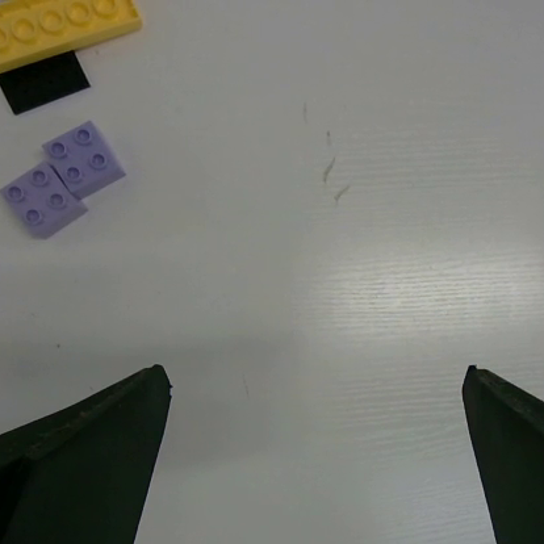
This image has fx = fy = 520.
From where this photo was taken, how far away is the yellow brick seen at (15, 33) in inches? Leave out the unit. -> 11.5
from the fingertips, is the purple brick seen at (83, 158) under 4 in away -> no
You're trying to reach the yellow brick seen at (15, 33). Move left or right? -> left
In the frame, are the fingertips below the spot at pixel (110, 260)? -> yes
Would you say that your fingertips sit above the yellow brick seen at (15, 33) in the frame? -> no
